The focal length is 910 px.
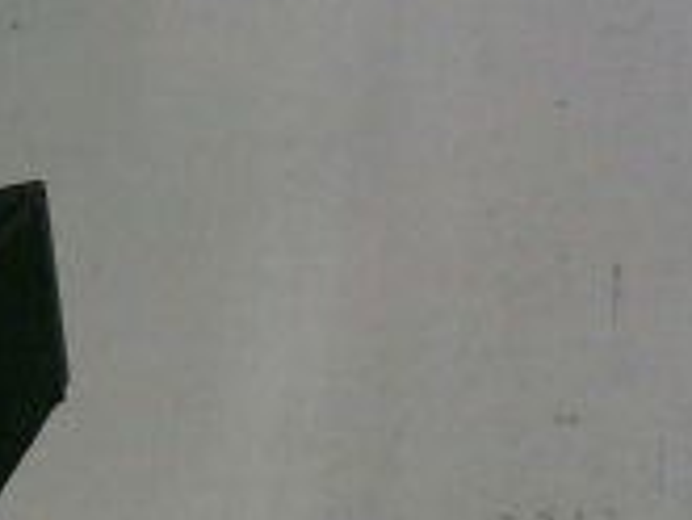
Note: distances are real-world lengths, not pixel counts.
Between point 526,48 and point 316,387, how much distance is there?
11.5cm

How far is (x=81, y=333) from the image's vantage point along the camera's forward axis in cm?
25.5

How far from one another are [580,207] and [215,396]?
11.7 centimetres

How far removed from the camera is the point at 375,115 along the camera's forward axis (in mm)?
260

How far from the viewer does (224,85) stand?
25.8 centimetres

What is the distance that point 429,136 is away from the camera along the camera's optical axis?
0.857 ft

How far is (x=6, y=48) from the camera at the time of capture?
0.25 metres

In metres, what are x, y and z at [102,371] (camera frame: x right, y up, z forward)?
(-0.065, -0.029, 0.255)

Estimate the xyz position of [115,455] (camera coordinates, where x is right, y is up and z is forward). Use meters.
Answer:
(-0.061, -0.051, 0.255)

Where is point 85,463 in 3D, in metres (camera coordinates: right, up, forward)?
(-0.069, -0.053, 0.255)

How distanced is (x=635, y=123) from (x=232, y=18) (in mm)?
122

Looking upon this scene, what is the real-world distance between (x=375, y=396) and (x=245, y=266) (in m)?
0.05

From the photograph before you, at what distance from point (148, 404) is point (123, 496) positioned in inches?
0.98

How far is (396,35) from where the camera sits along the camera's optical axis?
0.856 feet

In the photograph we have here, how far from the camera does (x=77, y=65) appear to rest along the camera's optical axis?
0.837ft

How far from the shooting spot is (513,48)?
0.863 ft

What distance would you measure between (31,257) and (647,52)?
0.730ft

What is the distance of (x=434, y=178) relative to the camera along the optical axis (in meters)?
0.26
